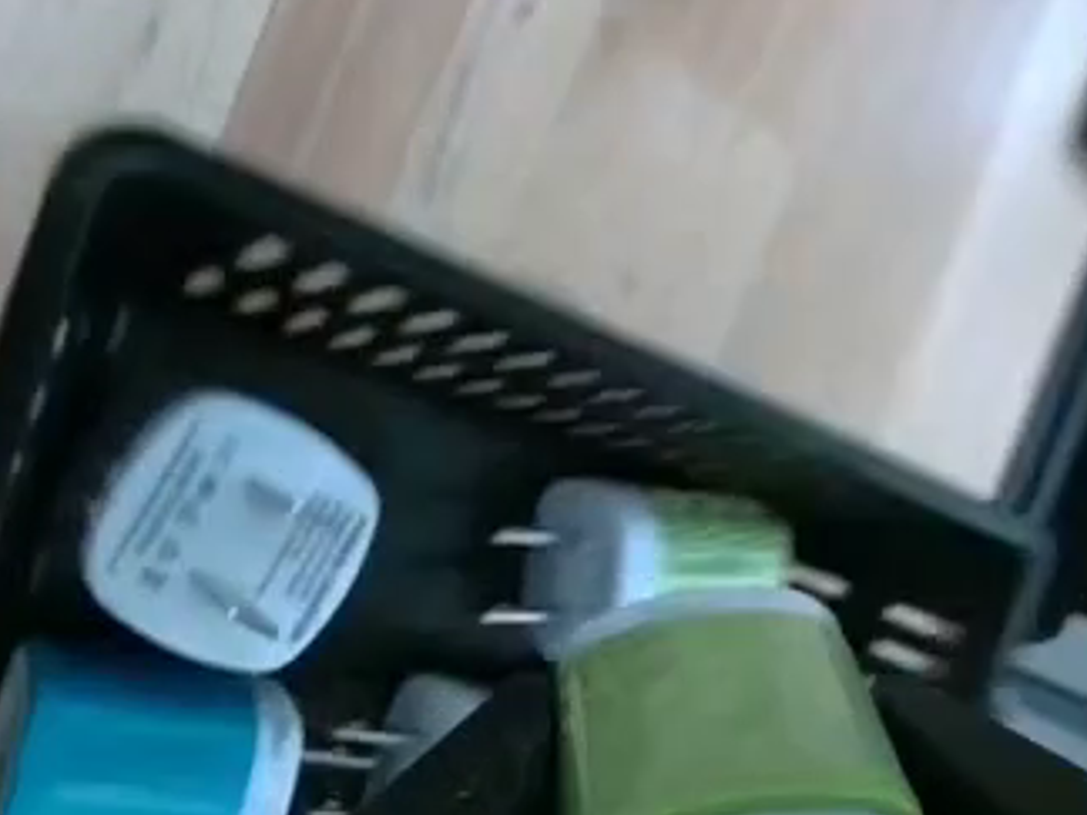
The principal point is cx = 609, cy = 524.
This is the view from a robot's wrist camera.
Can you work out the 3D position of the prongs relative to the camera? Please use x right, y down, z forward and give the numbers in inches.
(-0.5, 0.1, 7.0)
